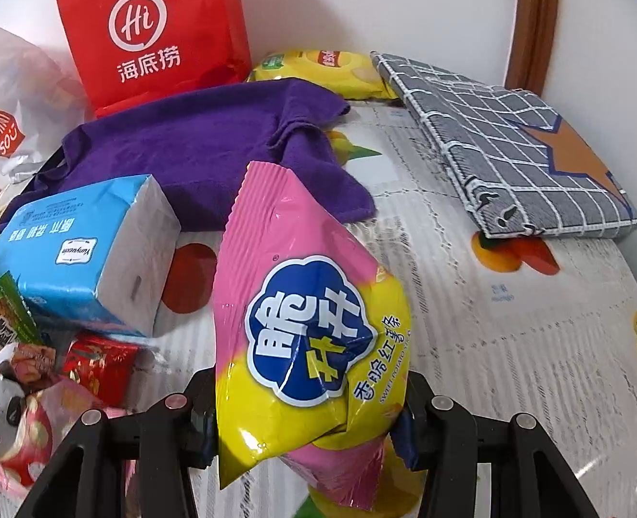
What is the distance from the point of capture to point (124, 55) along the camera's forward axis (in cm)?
24.1

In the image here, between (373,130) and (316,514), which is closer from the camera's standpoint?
(316,514)

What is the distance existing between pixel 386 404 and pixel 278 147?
0.18 meters

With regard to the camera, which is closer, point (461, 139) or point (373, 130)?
point (461, 139)

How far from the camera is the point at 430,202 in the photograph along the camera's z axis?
0.673 feet

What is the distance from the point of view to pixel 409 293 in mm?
160

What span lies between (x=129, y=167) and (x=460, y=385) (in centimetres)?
33.7

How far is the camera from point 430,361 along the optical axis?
134 millimetres

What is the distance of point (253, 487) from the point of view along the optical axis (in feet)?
0.32

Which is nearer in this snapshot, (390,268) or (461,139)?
(390,268)

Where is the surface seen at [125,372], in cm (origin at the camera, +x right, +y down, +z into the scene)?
(-10.1, 5.9, 12.4)

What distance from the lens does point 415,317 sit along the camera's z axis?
0.15m

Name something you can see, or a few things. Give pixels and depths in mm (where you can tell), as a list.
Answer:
- pink-and-yellow sweet potato chips bag [303, 327]: 69 mm
- yellow chips bag [323, 72]: 312 mm
- panda packet [10, 413]
- red packet [98, 365]: 113 mm
- grey checked pouch [520, 144]: 245 mm

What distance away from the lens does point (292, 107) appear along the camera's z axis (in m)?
0.25

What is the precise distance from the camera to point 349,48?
0.37m

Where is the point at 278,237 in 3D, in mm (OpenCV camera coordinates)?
(-11, -6, 82)

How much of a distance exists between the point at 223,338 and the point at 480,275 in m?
0.15

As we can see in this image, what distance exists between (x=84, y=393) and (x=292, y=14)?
19.02 inches
